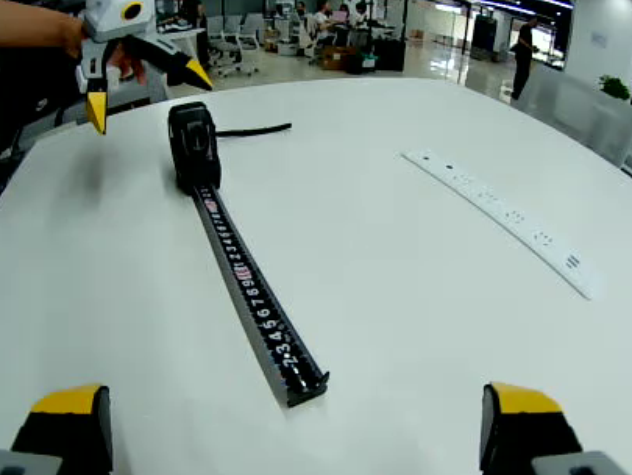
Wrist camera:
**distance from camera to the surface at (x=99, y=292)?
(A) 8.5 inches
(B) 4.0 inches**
A

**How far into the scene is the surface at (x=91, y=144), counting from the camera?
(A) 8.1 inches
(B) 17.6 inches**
B

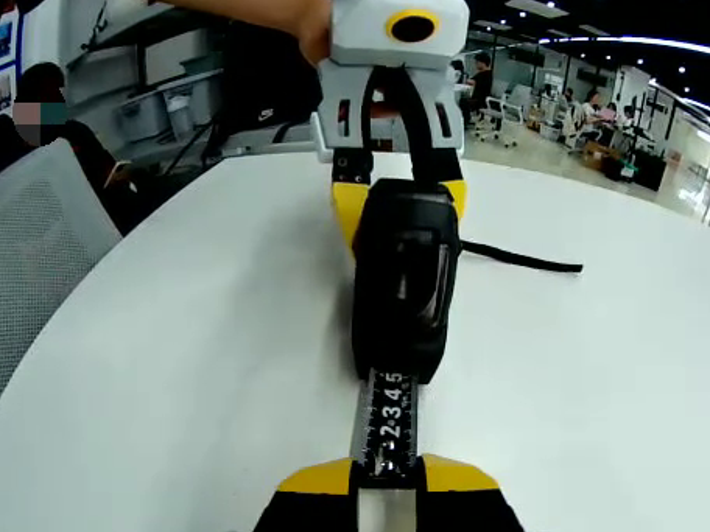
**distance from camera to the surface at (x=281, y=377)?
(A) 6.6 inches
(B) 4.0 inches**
A

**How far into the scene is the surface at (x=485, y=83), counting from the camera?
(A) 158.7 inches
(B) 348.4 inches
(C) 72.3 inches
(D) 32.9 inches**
A

